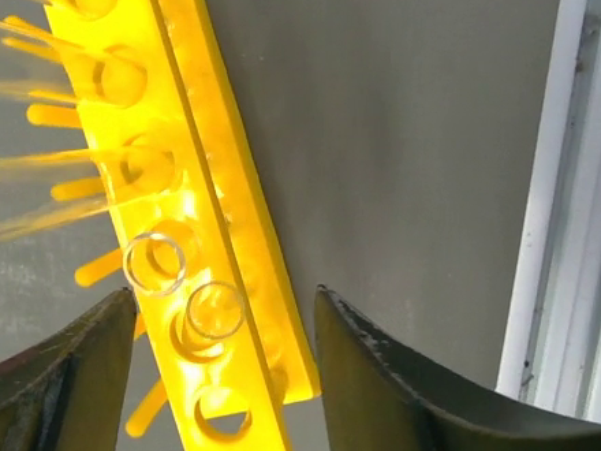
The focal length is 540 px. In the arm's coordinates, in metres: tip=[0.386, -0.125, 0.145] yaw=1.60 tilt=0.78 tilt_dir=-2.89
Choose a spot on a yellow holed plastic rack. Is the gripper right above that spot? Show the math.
Yellow holed plastic rack: at (180, 110)
Going straight down, the gripper lands at: (279, 244)
Gap right in the picture ≈ -0.024 m
Gap up in the picture ≈ 0.057 m
Picture right, in the arm's axes = (cos(yaw), sin(yaw)) = (cos(1.60), sin(1.60)) = (-0.029, 1.000)
Picture up, in the arm's axes = (-sin(yaw), cos(yaw)) = (-1.000, -0.029)
Move = gap right * picture right + gap up * picture up = -0.024 * (-0.029, 1.000) + 0.057 * (-1.000, -0.029) = (-0.056, -0.026) m
New position = tip + move = (0.386, -0.125) + (-0.056, -0.026) = (0.330, -0.151) m
Distance to move = sqrt((-0.056)^2 + (-0.026)^2) = 0.062 m
Lined up (within 0.02 m)? 0.062 >= 0.02, so no
